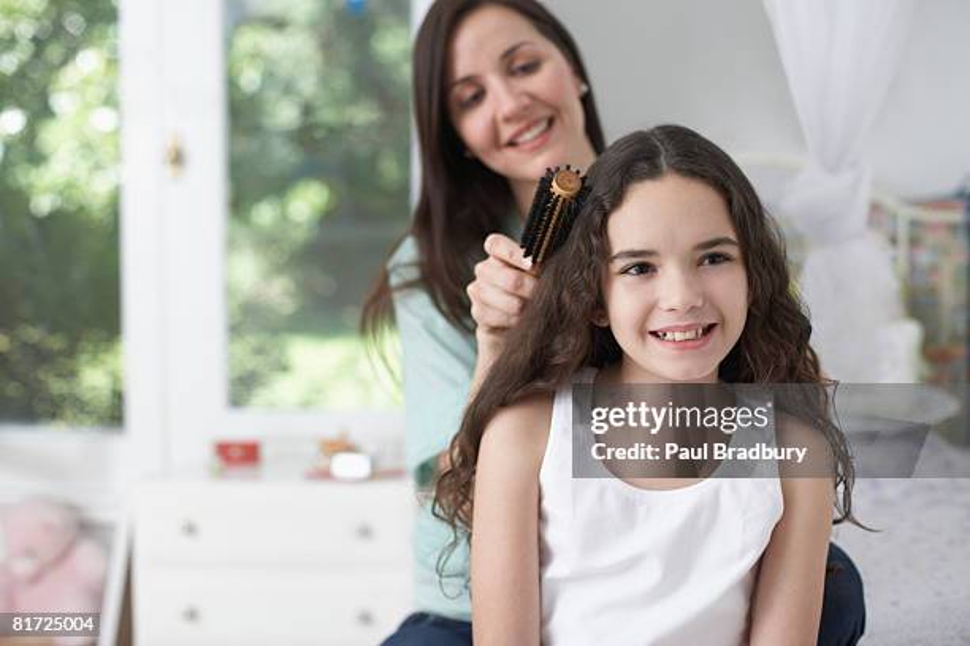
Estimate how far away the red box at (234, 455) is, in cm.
246.7
